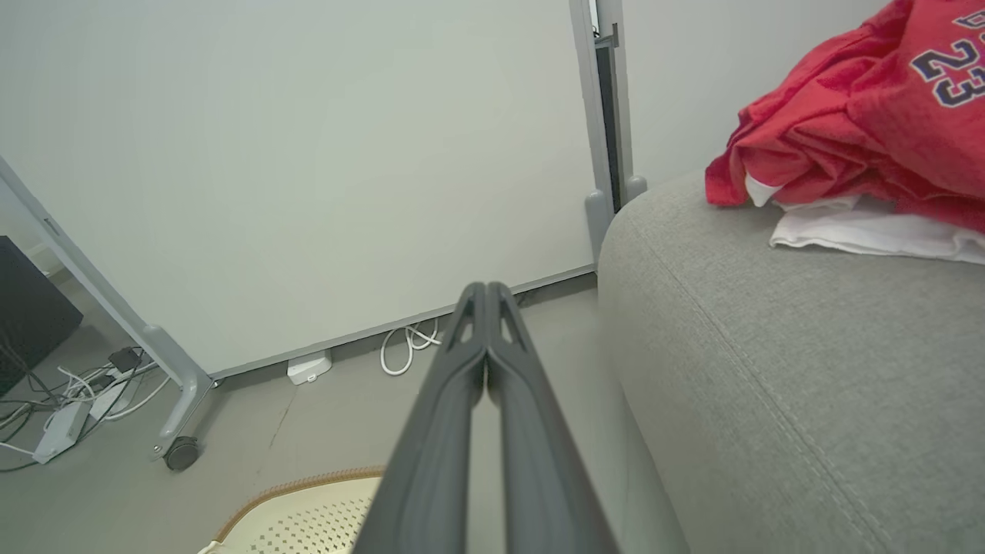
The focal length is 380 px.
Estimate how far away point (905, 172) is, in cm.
23.4
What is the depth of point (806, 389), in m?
0.201
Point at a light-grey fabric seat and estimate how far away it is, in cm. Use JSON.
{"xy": [798, 355], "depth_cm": 21.4}
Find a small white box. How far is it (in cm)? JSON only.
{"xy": [312, 364], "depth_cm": 86.5}
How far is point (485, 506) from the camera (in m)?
0.525
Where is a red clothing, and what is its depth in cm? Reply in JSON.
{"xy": [866, 128], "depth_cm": 22.1}
